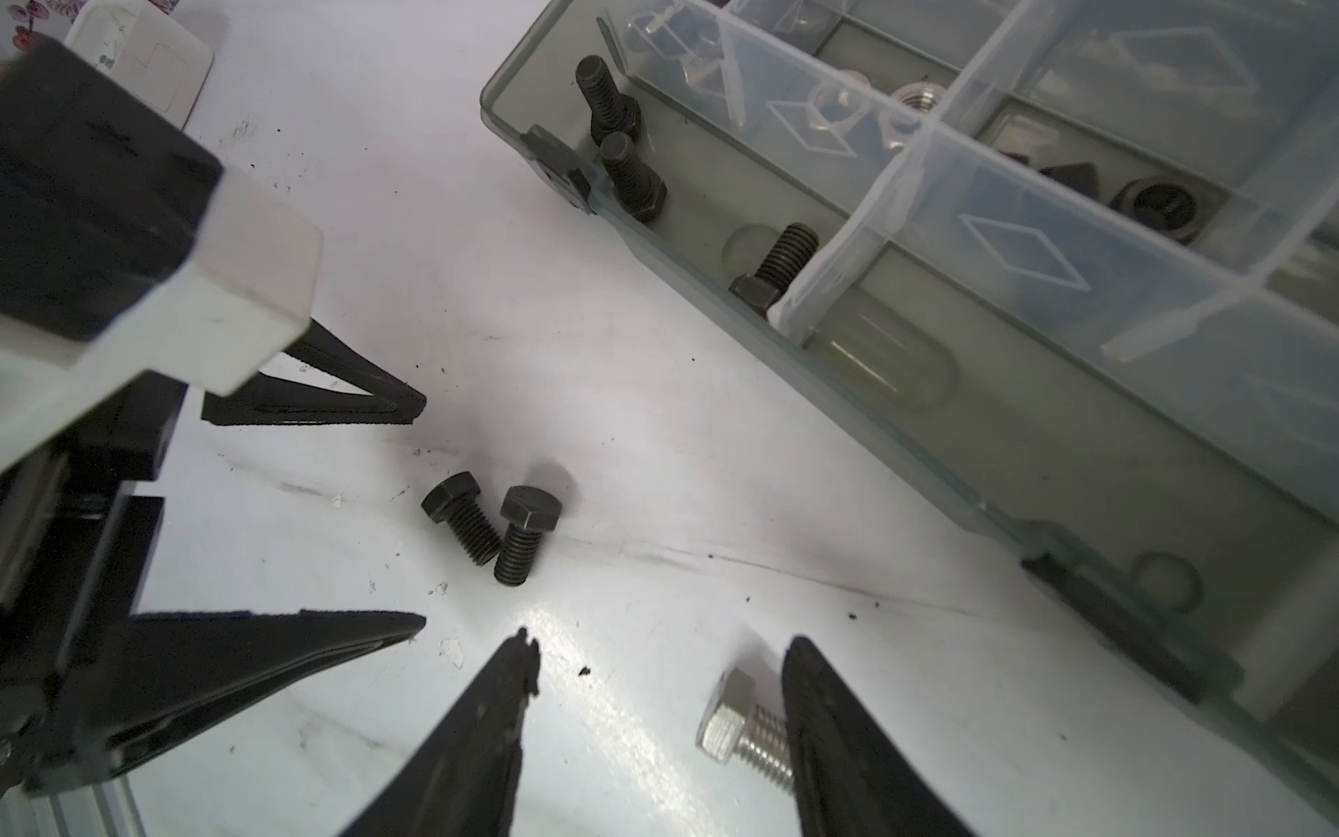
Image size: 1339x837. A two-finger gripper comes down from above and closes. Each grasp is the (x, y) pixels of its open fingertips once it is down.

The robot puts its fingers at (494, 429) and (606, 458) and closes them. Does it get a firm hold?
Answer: No

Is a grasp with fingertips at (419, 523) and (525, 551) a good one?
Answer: No

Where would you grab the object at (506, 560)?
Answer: [[490, 522], [587, 555]]

